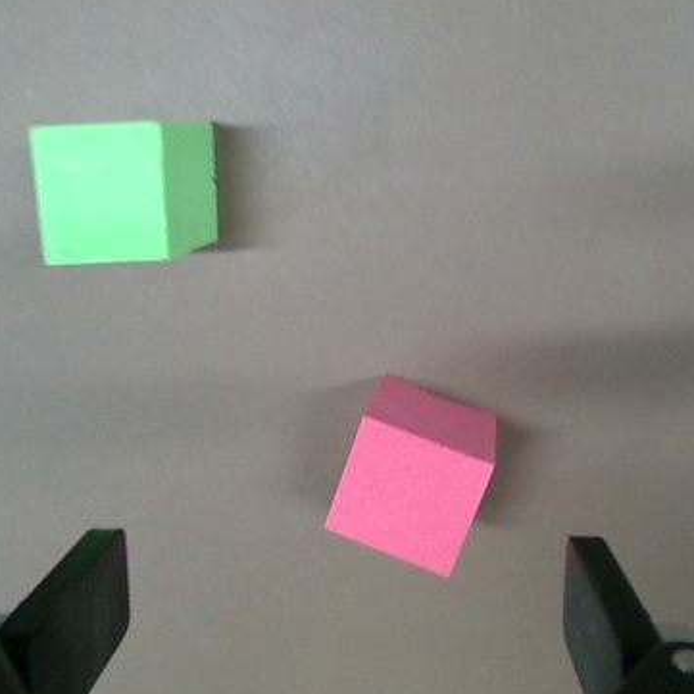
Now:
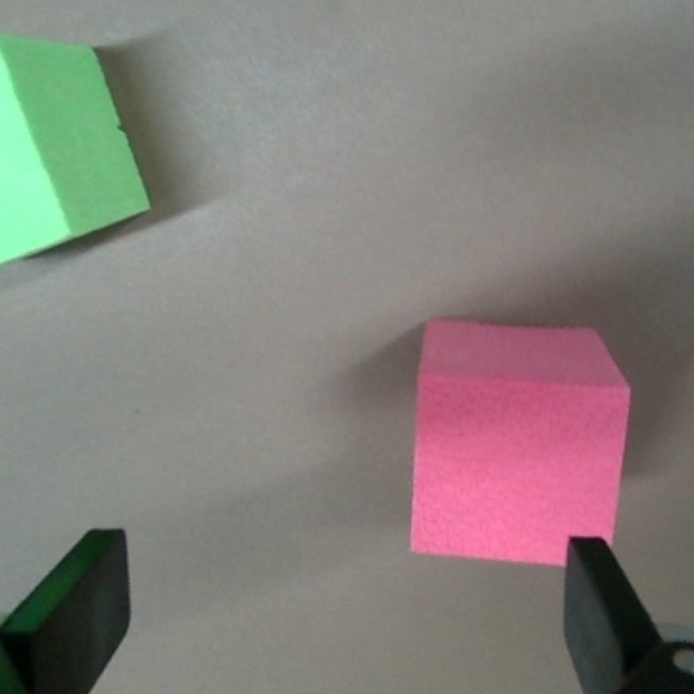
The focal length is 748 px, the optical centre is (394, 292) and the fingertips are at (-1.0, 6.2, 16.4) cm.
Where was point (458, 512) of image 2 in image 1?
[361, 515]
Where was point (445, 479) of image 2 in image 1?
[359, 492]
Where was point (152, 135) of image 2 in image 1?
[233, 191]
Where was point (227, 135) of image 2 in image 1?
[285, 208]
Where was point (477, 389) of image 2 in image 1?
[398, 436]
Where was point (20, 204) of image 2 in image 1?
[140, 228]
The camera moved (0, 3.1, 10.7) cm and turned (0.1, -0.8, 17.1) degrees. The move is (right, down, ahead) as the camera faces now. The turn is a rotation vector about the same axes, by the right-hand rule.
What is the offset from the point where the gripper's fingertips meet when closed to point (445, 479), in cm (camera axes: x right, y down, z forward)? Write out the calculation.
In image 1: (359, 492)
Lens distortion: small, but the point shifts too little to triangulate reliably
Depth ≈ 22.2 cm
Right of the camera = (x - centre x) · depth / focal length = (445 - 394) · 22.2 / 748 = 1.5 cm
Down from the camera = (y - centre y) · depth / focal length = (479 - 292) · 22.2 / 748 = 5.5 cm
Offset = (right, down, depth) - fingertips = (1.5, 5.5, 22.2) - (-1.0, 6.2, 16.4) = (2.5, -0.7, 5.8) cm
Would the fingertips close on that exact spot? no
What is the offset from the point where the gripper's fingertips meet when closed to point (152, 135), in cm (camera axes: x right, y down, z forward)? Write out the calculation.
In image 1: (233, 191)
Lens distortion: small
Without the rotation = (233, 191) rotated by (-0.1, 0.8, -17.1) degrees = (221, 243)
Disparity in y = 243 - 135 = 108 px
Pixels from centre = 243 - 292 = -49 px
Depth = (focal length · move down - pixels from centre · move ahead) / disparity = (748 · 3.1 - (-49) · 10.7) / 108 = (2318.8 - (-524.3)) / 108 = 2843.1 / 108 = 26.3 cm
Right of the camera = (x - centre x) · depth / focal length = (152 - 394) · 26.3 / 748 = -8.5 cm
Down from the camera = (y - centre y) · depth / focal length = (135 - 292) · 26.3 / 748 = -5.5 cm
Offset = (right, down, depth) - fingertips = (-8.5, -5.5, 26.3) - (-1.0, 6.2, 16.4) = (-7.5, -11.7, 9.9) cm
Would the fingertips close on that exact spot? no
